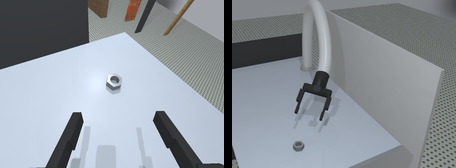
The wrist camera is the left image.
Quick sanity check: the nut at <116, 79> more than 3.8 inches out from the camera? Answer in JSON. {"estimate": true}
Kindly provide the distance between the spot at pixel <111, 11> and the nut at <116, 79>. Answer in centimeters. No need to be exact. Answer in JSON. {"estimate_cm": 271}
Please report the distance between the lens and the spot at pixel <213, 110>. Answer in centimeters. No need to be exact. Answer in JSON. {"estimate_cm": 26}
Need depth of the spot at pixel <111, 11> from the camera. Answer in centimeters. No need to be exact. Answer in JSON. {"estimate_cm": 217}
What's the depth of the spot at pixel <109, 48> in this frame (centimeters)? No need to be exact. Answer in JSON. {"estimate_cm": 31}
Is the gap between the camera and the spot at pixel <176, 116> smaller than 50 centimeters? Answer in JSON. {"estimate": true}
